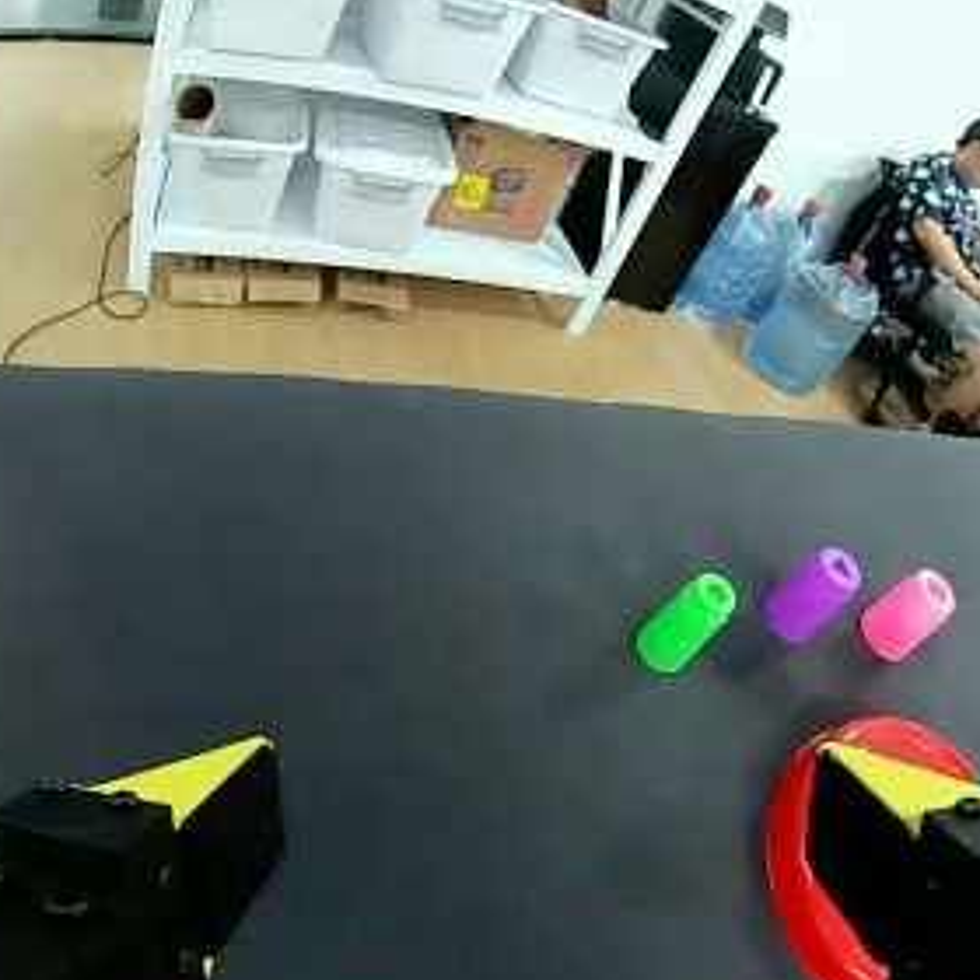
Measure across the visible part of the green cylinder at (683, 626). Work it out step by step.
Actual size ≈ 5.7 cm
Endpoints: (646, 664), (728, 582)
Size in pixels = √((728 - 646)² + (664 - 582)²) = 116 px
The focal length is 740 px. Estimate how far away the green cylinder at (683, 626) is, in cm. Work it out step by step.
Distance = focal length × actual size / size in pixels = 740 × 5.7 / 116 = 36.4 cm
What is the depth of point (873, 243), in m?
2.122
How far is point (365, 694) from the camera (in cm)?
28.7
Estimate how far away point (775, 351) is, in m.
2.069
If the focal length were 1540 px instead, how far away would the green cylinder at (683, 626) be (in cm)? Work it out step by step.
Distance = focal length × actual size / size in pixels = 1540 × 5.7 / 116 = 75.7 cm
